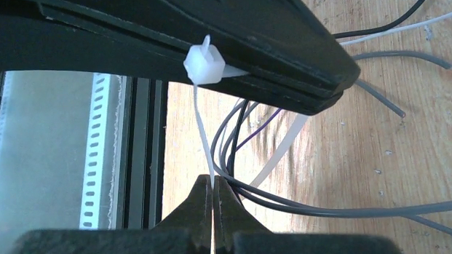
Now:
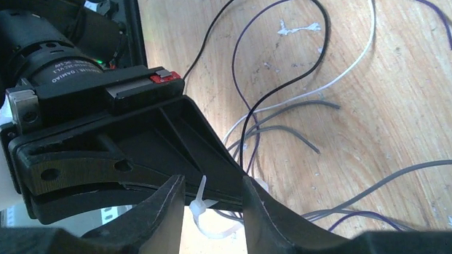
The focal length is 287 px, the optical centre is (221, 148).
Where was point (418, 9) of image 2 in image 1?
out of view
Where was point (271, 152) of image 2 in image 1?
hidden
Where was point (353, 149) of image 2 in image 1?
out of view
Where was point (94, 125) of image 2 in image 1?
out of view
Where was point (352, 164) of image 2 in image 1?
out of view
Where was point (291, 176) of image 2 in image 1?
[345, 148]
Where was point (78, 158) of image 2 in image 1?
out of view
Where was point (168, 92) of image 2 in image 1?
moved
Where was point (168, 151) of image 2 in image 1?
moved
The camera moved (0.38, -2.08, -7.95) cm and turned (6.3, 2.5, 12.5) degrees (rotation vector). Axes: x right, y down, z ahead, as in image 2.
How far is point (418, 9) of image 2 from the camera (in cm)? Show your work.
Same point in image 1: out of view, so can't triangulate
Depth by eye: about 20.0 cm
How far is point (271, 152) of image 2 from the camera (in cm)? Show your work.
Same point in image 1: hidden, so can't triangulate
Depth by eye: about 25.8 cm
